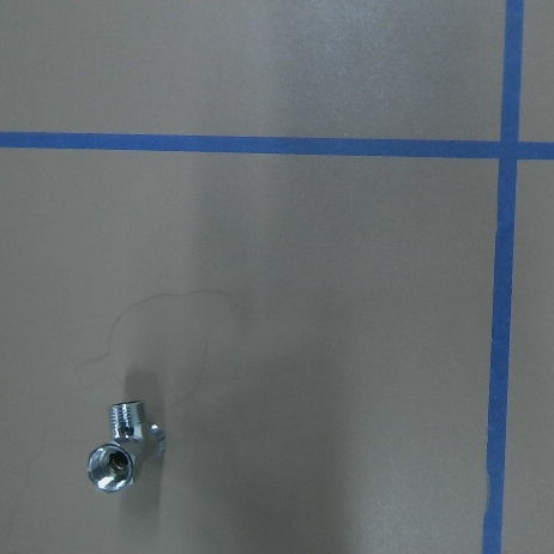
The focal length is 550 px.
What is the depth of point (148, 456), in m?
0.304
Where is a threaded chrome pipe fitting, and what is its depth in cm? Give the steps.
Position in the image: (137, 443)
Endpoints: (88, 478), (144, 422)
Span in the image = √((144 - 88)² + (478 - 422)²) = 79 px
Actual span ≈ 4.1 cm
Distance from the camera = focal length · actual span / span in the image = 550 · 4.1 / 79 = 28.5 cm
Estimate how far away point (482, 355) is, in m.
0.317
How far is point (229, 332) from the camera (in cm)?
33.3
